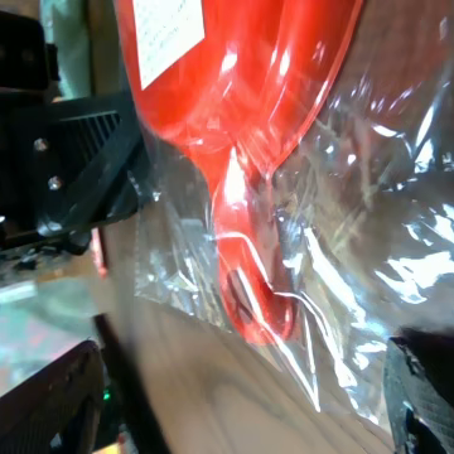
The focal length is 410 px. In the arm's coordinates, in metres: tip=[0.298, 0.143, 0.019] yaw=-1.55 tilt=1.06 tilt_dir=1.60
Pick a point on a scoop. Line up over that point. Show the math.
Scoop: at (230, 105)
Going straight down, the gripper lands at: (347, 328)
Offset right in the image ≈ -0.046 m
Offset up in the image ≈ 0.053 m
Image right, in the arm's axes = (cos(yaw), sin(yaw)) = (cos(-1.55), sin(-1.55)) = (0.021, -1.000)
Image up, in the arm's axes = (-sin(yaw), cos(yaw)) = (1.000, 0.021)
Move = offset right × image right + offset up × image up = -0.046 × (0.021, -1.000) + 0.053 × (1.000, 0.021) = (0.052, 0.047) m
Goal = tip + move = (0.298, 0.143) + (0.052, 0.047) = (0.350, 0.190) m
Length of the move = √(0.052² + 0.047²) = 0.070 m
Lined up already (within 0.02 m)? 0.070 ≥ 0.02, so no
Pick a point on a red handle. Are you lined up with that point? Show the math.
Red handle: at (260, 310)
Going straight down, the gripper lands at: (347, 328)
Offset right in the image ≈ -0.032 m
Offset up in the image ≈ -0.012 m (as if seen from straight overhead; perspective puts the point's pixel above the landing spot)
Image right, in the arm's axes = (cos(yaw), sin(yaw)) = (cos(-1.55), sin(-1.55)) = (0.021, -1.000)
Image up, in the arm's axes = (-sin(yaw), cos(yaw)) = (1.000, 0.021)
Move = offset right × image right + offset up × image up = -0.032 × (0.021, -1.000) + (-0.012) × (1.000, 0.021) = (-0.013, 0.032) m
Goal = tip + move = (0.298, 0.143) + (-0.013, 0.032) = (0.285, 0.175) m
Length of the move = √((-0.013)² + 0.032²) = 0.035 m
Lined up (within 0.02 m)? 0.035 ≥ 0.02, so no
